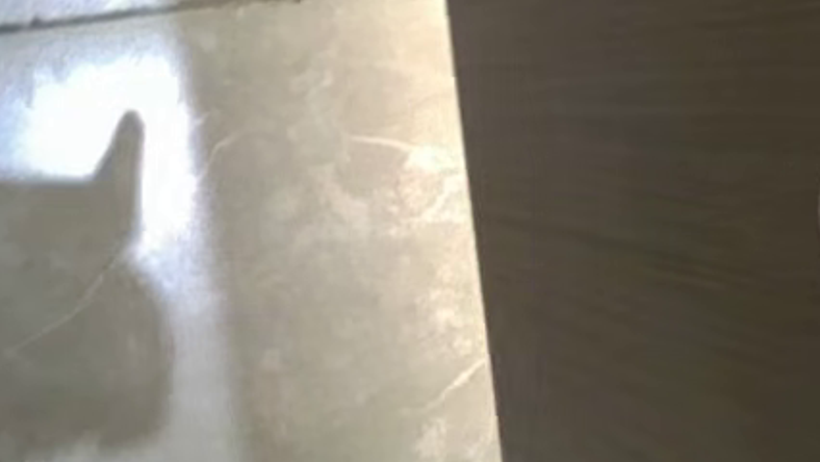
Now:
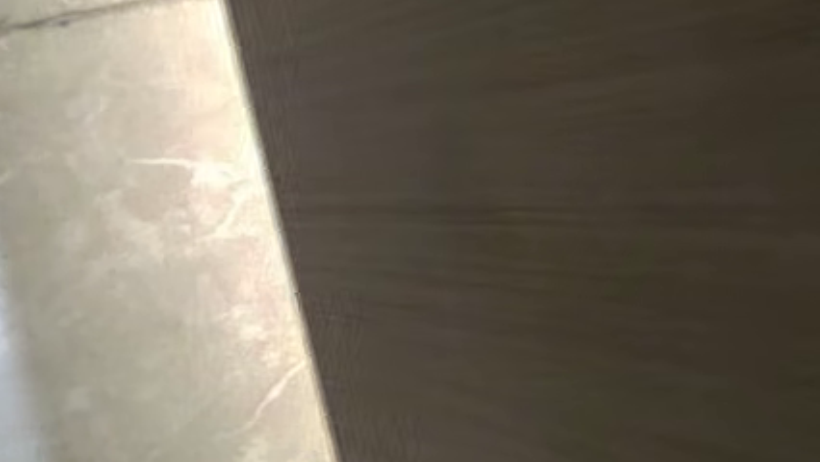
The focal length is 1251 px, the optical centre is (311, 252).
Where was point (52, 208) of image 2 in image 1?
[268, 175]
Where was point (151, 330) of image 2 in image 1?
[347, 302]
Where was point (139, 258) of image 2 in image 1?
[344, 232]
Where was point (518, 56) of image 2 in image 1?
[709, 113]
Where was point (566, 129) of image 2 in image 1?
[747, 193]
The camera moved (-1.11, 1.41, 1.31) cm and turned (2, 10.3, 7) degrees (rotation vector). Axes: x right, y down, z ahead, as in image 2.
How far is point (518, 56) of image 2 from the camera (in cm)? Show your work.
Same point in image 1: (709, 113)
Lens distortion: small
Without the rotation = (709, 113) rotated by (-2, -10.3, -7) degrees = (456, 129)
Shift in y = 129 - 56 = 73 px
Pixels from centre = 129 - 252 = -123 px
Depth = (focal length × move down - pixels from centre × move ahead) / shift = (1251 × 1.41 - (-123) × 1.31) / 73 = (1763.91 - (-161.13)) / 73 = 1925.04 / 73 = 26.4 cm
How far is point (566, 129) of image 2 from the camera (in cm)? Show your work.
Same point in image 1: (747, 193)
Lens distortion: small
Without the rotation = (747, 193) rotated by (-2, -10.3, -7) degrees = (500, 201)
Shift in y = 201 - 129 = 72 px
Pixels from centre = 201 - 252 = -51 px
Depth = (focal length × move down - pixels from centre × move ahead) / shift = (1251 × 1.41 - (-51) × 1.31) / 72 = (1763.91 - (-66.81)) / 72 = 1830.72 / 72 = 25.4 cm
